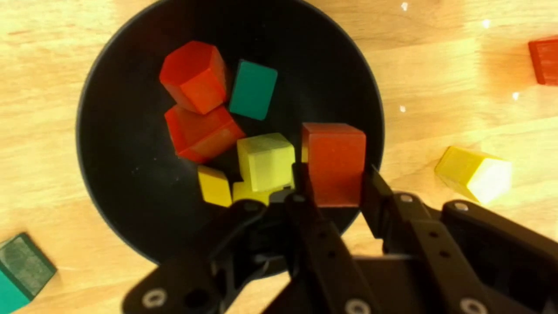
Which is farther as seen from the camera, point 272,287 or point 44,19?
point 272,287

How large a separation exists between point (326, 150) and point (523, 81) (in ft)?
0.75

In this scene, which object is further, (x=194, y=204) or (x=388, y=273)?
(x=194, y=204)

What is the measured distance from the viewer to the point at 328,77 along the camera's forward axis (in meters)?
0.21

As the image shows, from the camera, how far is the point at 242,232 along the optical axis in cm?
10.6

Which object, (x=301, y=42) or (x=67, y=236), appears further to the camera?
(x=67, y=236)

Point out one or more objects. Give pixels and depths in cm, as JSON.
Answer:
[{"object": "green block", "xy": [254, 89], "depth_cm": 20.1}, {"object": "red block", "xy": [336, 166], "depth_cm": 15.6}, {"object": "yellow-green block", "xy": [268, 168], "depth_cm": 21.0}]

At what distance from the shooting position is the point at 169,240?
0.20m

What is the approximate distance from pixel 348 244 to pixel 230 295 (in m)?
0.20

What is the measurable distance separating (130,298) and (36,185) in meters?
0.20

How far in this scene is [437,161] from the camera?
281 millimetres

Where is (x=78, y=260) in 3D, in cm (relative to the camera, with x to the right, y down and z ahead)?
(-15.6, 7.9, 24.8)

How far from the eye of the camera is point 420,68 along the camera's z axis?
0.26 m

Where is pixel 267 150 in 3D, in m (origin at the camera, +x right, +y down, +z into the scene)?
(-0.009, -0.006, 0.208)

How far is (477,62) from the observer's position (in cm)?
26.2

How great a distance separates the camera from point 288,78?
0.22 m

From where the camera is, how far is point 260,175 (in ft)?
0.69

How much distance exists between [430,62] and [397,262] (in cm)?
21.0
